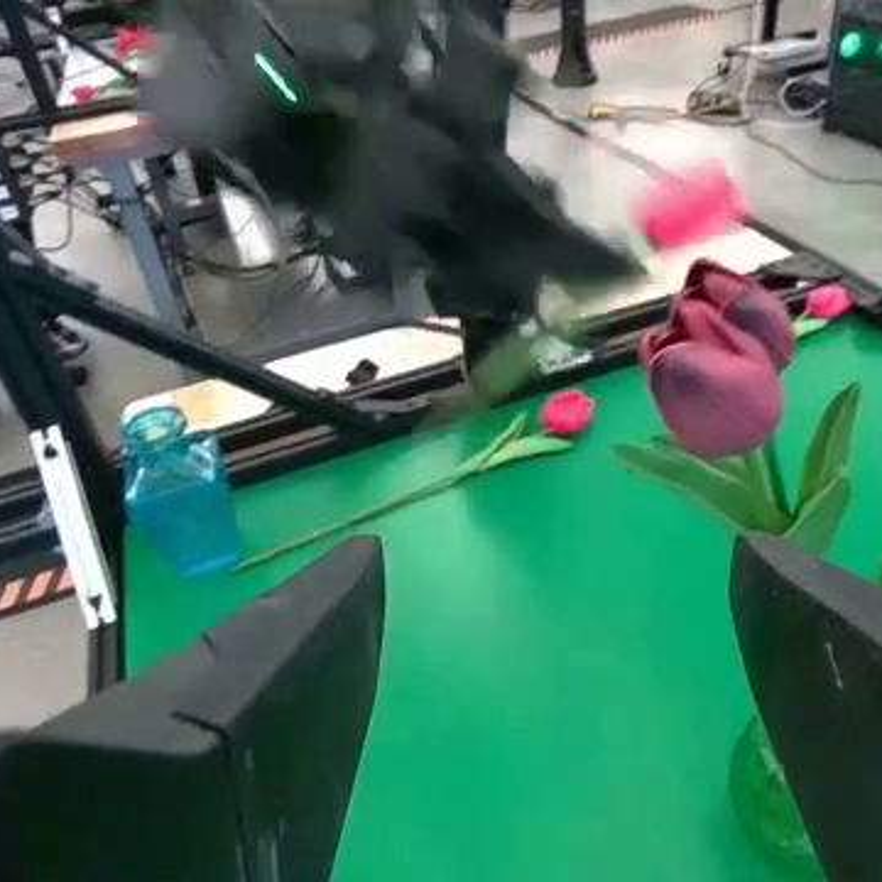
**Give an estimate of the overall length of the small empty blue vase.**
0.136m

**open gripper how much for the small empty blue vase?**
0.071m

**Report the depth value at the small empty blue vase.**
0.565m

